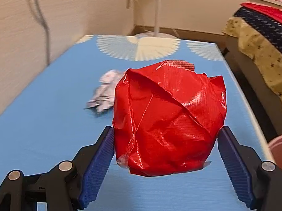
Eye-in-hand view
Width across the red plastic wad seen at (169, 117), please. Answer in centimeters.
7.2

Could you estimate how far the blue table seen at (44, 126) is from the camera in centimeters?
26.2

